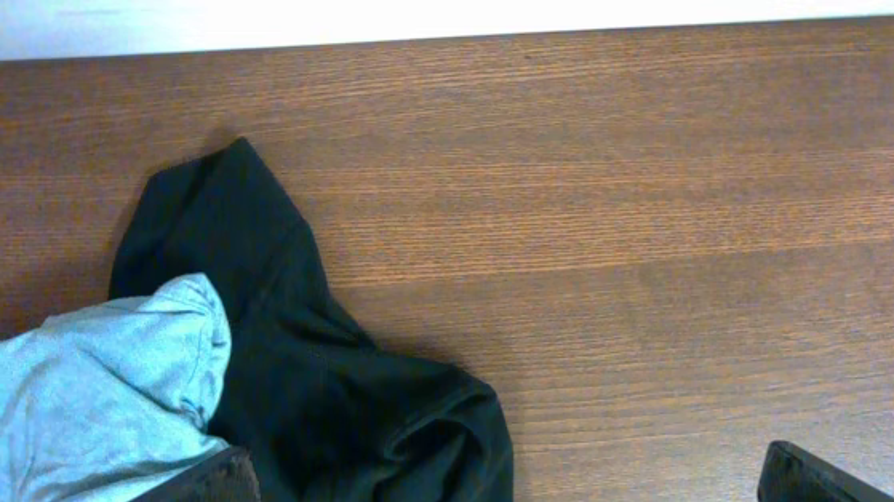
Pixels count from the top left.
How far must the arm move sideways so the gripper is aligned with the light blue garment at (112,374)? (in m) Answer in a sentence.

To line the gripper up with the light blue garment at (112,374), it needs to move 0.188 metres left.

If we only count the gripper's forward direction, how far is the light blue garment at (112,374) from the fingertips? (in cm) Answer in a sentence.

Depth-wise, along the approach, the light blue garment at (112,374) lies in front of the fingers by 12.8 centimetres.

